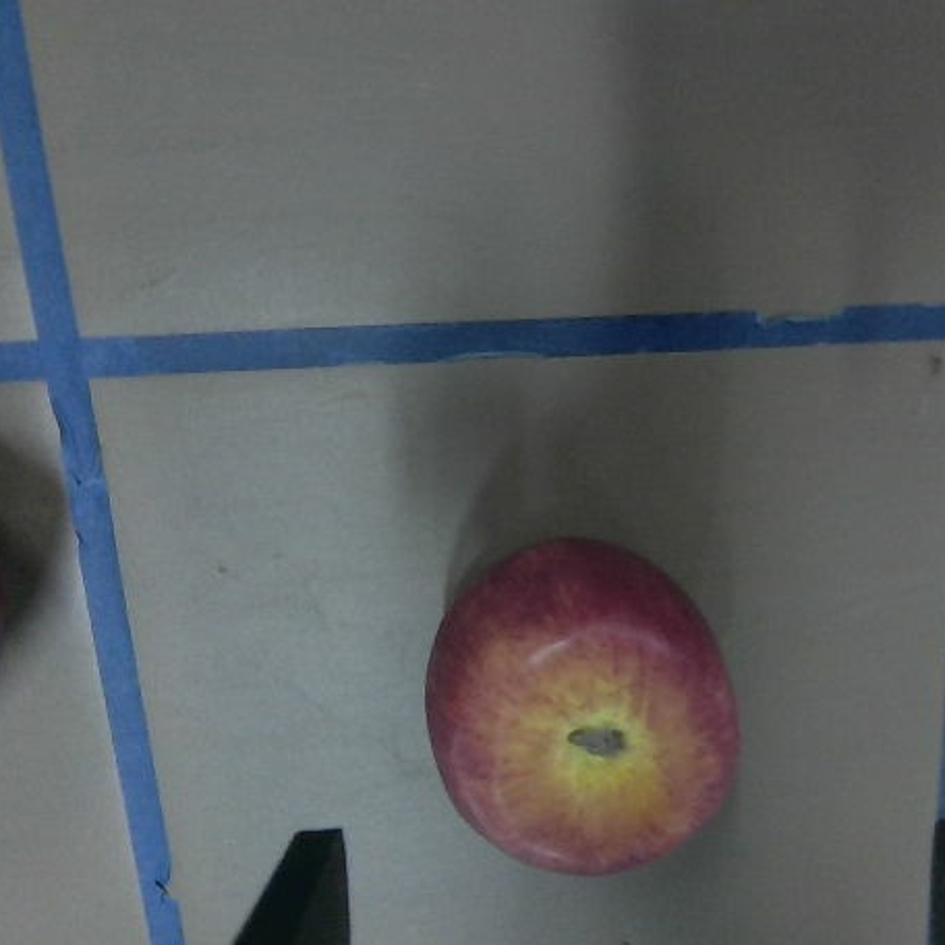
Question: Q: in the gripper's frame, how should the end effector translate to align with the red apple @ (583, 703)? Report lengths in m. Use a full sentence.
Answer: To center the red apple @ (583, 703) on the tool axis, the gripper moves 0.007 m left and 0.007 m up.

